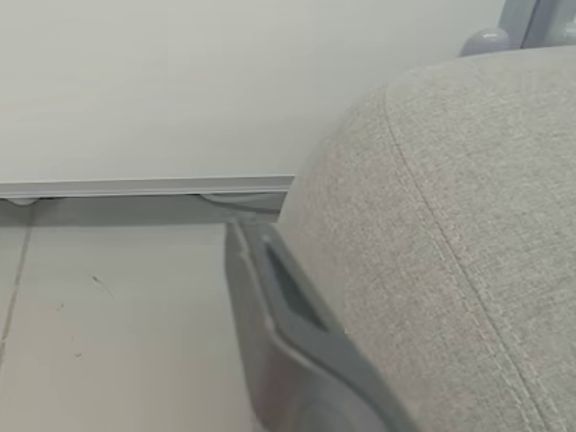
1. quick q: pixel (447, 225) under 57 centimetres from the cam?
Yes.
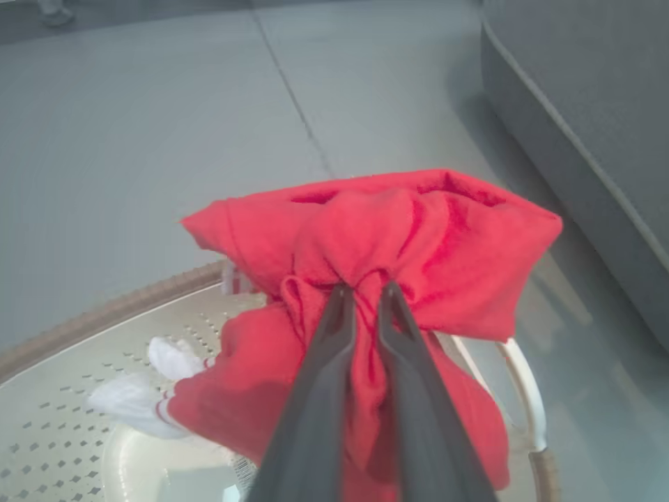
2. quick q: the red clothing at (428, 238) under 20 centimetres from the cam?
Yes.
